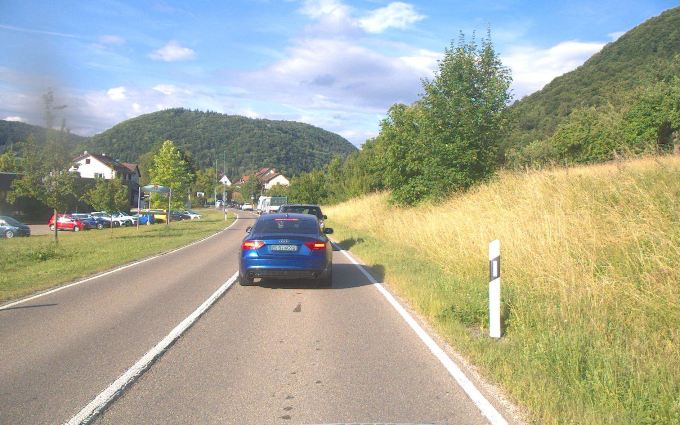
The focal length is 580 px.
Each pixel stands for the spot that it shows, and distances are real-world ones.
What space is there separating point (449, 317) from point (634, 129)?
3327 cm

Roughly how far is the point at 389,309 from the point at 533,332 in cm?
292

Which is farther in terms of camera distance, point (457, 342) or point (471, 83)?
point (471, 83)

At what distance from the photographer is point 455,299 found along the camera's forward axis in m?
8.67

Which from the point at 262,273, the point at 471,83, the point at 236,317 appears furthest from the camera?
the point at 471,83

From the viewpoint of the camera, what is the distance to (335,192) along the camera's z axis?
66.8 m

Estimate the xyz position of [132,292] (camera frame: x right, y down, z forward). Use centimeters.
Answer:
(-369, 135, 1038)

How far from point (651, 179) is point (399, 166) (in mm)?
21664

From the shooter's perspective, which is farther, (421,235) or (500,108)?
(500,108)

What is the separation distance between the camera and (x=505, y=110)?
27500mm

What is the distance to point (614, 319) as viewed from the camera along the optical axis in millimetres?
6456

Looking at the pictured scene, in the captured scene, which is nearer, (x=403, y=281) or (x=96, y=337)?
(x=96, y=337)

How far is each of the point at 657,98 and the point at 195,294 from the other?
112 ft

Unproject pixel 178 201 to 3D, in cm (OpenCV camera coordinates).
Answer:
(-1611, -104, 5805)

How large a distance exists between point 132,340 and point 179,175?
54.5 meters

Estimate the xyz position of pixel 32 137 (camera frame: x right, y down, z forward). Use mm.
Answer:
(-15676, -3637, 29746)

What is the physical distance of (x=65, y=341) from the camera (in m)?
6.61

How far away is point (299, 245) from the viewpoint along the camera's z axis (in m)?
10.5

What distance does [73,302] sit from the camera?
9215 mm

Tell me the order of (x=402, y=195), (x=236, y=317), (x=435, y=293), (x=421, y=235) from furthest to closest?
(x=402, y=195) → (x=421, y=235) → (x=435, y=293) → (x=236, y=317)

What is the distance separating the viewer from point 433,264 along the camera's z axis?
1355 centimetres

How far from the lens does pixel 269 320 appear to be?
7.99 metres

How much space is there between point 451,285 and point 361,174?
179 ft
